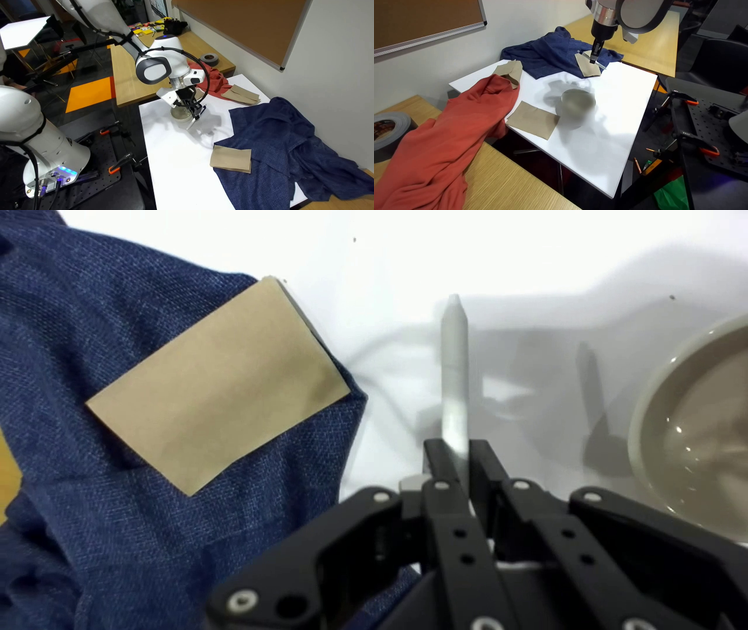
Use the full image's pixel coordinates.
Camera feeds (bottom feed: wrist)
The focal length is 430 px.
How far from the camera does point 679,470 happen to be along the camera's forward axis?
275 mm

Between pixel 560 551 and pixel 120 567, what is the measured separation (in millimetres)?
407

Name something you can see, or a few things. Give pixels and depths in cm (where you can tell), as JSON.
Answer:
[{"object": "pen", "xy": [455, 368]}, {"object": "beige bowl", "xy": [641, 426], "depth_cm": 26.6}]

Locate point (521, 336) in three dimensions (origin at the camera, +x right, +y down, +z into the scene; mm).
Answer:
(99, -59, 295)

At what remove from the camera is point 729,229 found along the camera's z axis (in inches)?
9.46

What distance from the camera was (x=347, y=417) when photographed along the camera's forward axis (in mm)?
351

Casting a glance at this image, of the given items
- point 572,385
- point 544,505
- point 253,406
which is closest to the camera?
point 544,505

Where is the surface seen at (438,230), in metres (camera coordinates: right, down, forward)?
(0.040, -0.126, 0.283)

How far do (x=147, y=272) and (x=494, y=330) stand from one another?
0.273 m

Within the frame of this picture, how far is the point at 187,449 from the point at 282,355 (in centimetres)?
10.9

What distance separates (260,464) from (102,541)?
0.157m

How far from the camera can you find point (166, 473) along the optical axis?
1.134 feet

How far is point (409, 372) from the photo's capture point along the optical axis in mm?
329

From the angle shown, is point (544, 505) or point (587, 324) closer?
point (544, 505)

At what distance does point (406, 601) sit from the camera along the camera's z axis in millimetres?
86

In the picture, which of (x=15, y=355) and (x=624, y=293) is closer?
(x=624, y=293)

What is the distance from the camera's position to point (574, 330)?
0.284 meters

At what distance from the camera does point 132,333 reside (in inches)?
13.77
